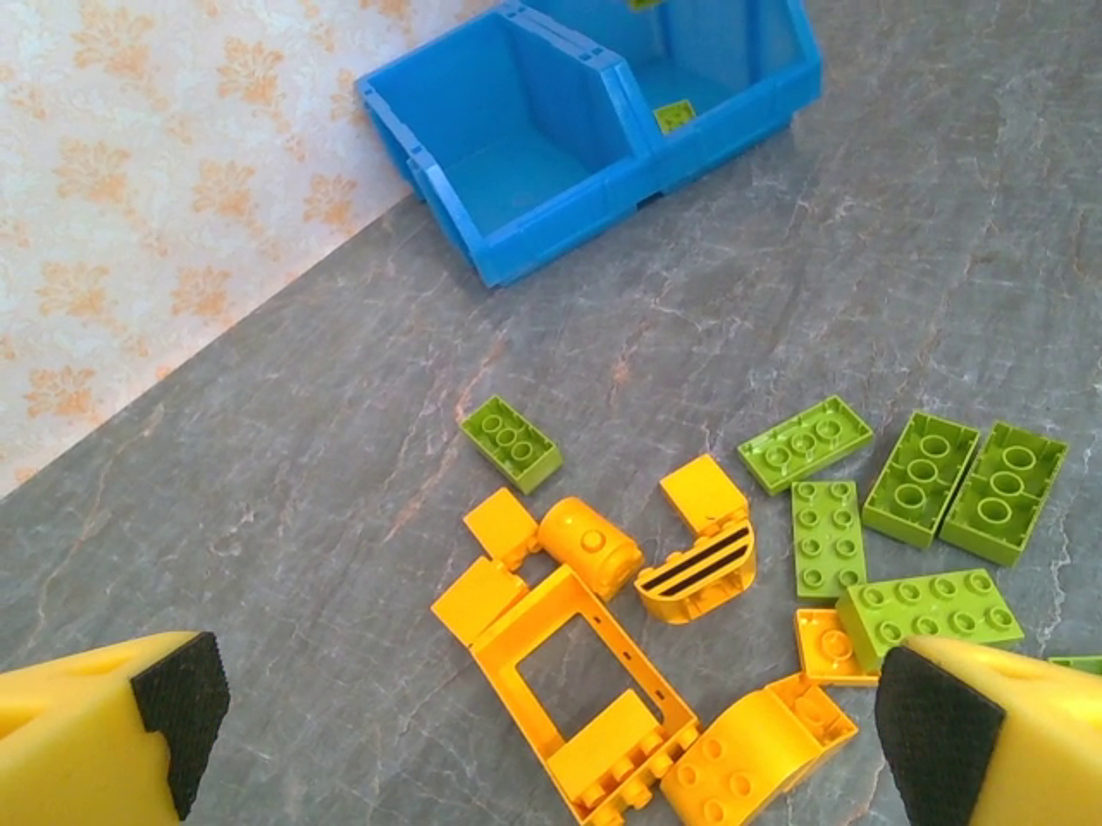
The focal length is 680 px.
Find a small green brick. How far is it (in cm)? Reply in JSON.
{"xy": [503, 434], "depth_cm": 42.1}
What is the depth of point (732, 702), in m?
0.31
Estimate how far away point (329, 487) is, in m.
0.46
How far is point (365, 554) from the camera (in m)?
0.42
